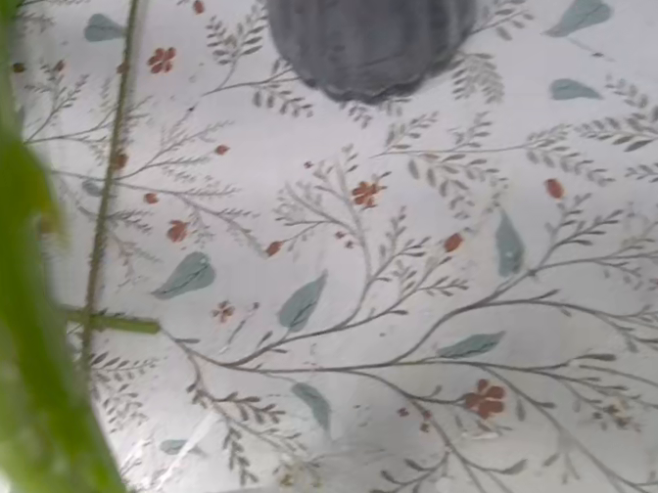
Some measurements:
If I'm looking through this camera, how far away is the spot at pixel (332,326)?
It's roughly 30.5 centimetres from the lens.
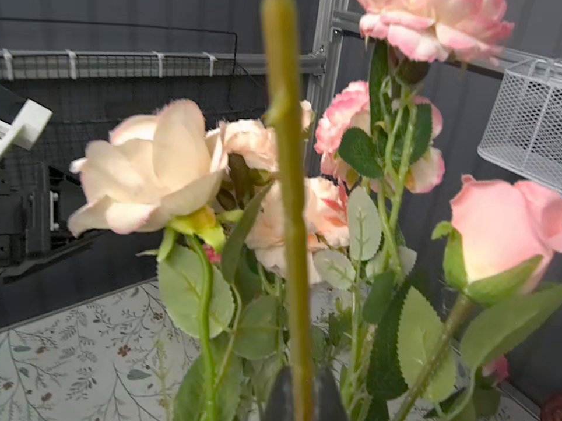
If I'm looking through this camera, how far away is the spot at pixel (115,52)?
It's roughly 59.2 centimetres from the lens.
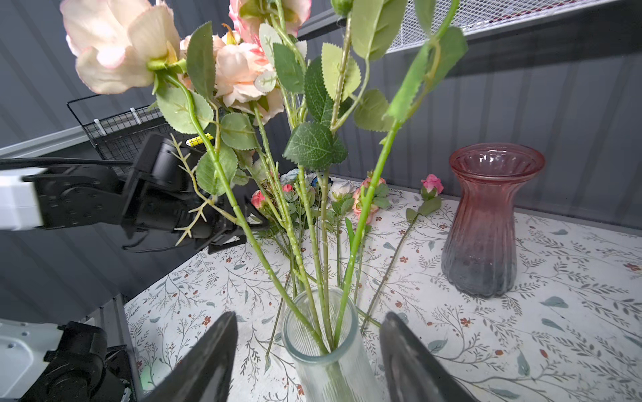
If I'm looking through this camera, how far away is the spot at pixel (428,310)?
It's roughly 37.3 centimetres from the lens.
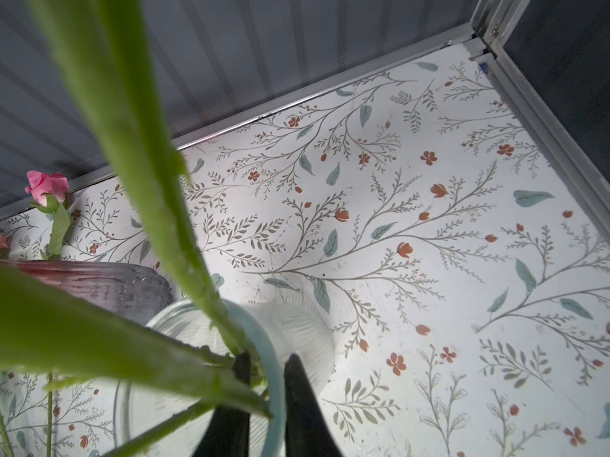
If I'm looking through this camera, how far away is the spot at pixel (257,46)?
It's roughly 32.0 centimetres from the lens.
